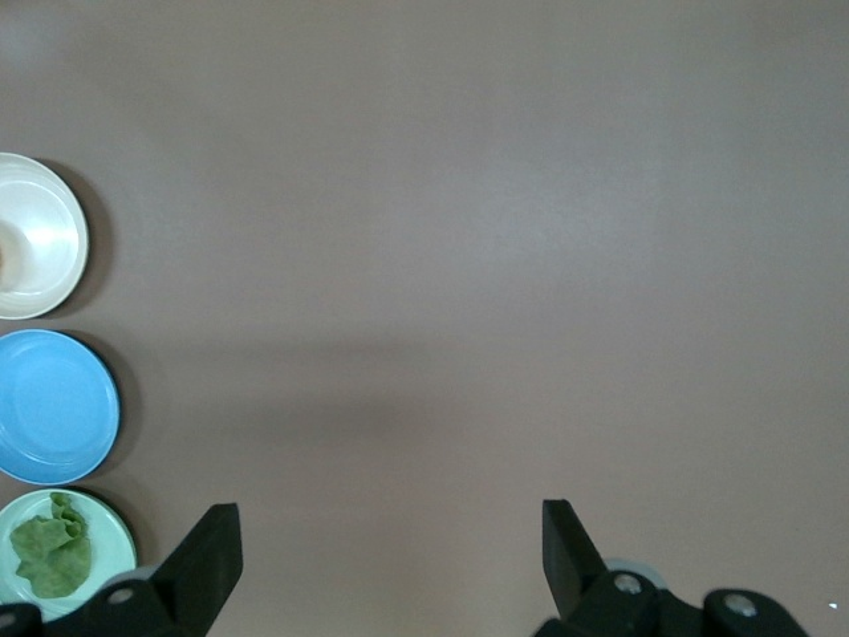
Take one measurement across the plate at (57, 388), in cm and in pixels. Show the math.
Physical size ≈ 18.0 cm
Edges: (59, 333), (59, 483)
Size in pixels = 483 - 333 = 150 px
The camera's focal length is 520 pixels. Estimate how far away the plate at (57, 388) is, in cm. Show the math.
Depth = focal length × physical size / size in pixels = 520 × 18.0 / 150 = 62.4 cm
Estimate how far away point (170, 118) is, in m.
0.557
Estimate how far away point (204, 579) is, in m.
0.125
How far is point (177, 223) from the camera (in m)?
0.570
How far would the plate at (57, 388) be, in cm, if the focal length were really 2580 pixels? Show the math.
Depth = focal length × physical size / size in pixels = 2580 × 18.0 / 150 = 309.6 cm
